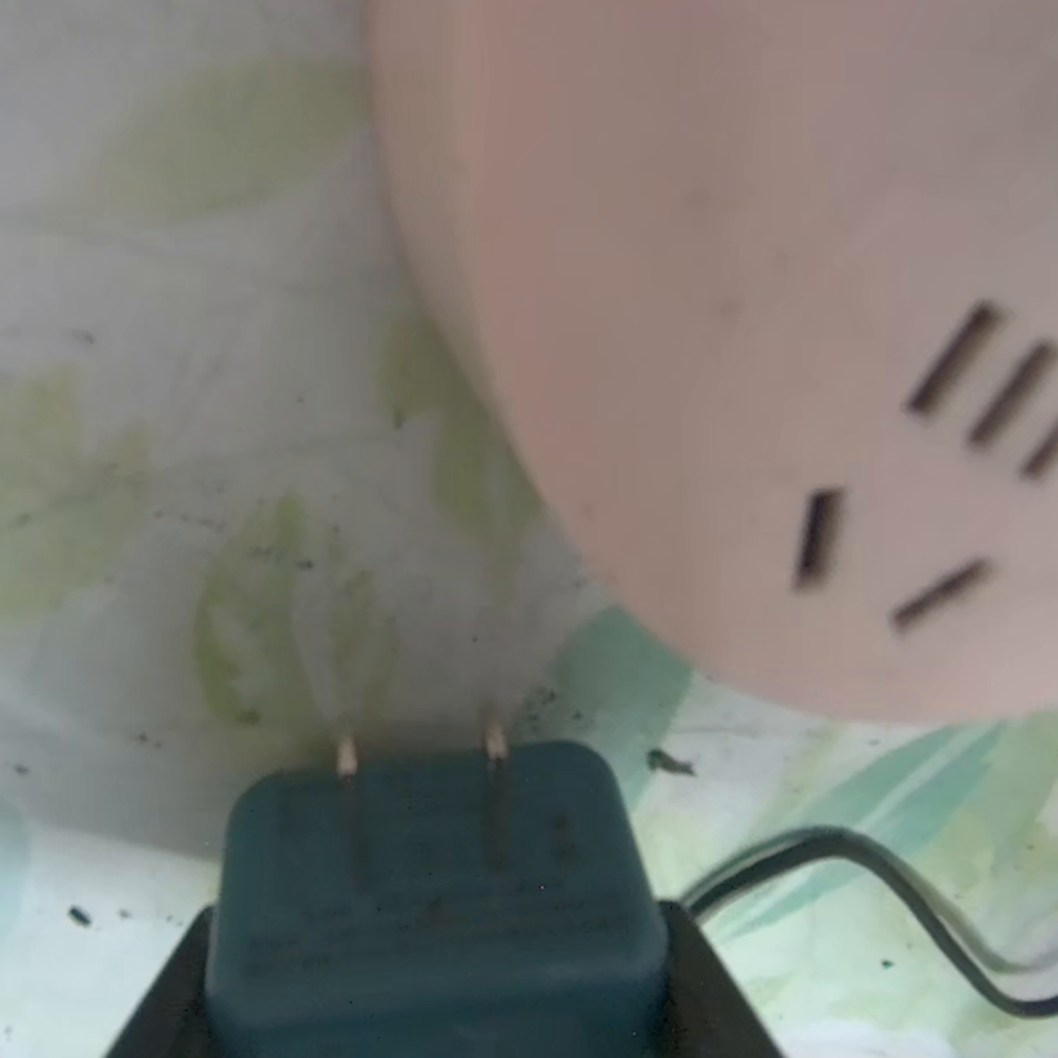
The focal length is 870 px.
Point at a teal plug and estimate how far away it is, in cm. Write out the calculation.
Position in the image: (435, 956)
Opposite edges: (214, 1029), (664, 967)
Size in the image = √((664 - 214)² + (1029 - 967)²) = 454 px
True size ≈ 3.9 cm
Depth = focal length · true size / size in the image = 870 · 3.9 / 454 = 7.5 cm
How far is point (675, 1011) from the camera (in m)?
0.08
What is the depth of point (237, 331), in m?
0.08
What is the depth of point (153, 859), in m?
0.10
